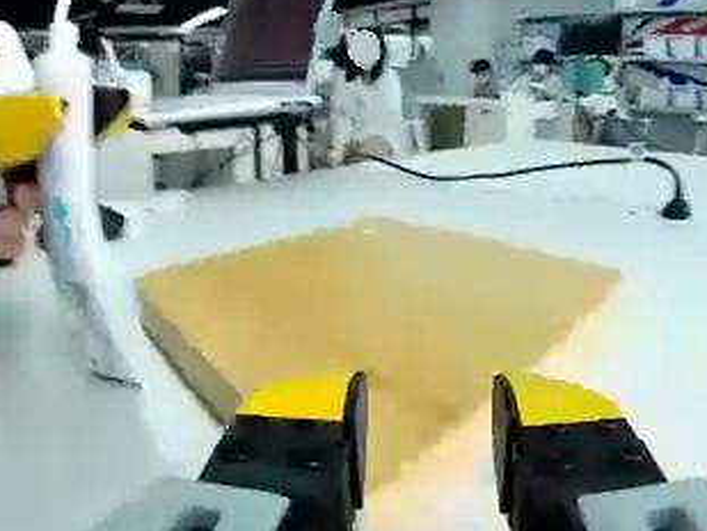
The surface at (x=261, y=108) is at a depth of 625 mm.
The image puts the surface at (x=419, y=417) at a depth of 170 mm.
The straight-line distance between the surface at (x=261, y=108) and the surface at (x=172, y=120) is 132 mm.
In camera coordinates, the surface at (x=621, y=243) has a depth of 401 mm.
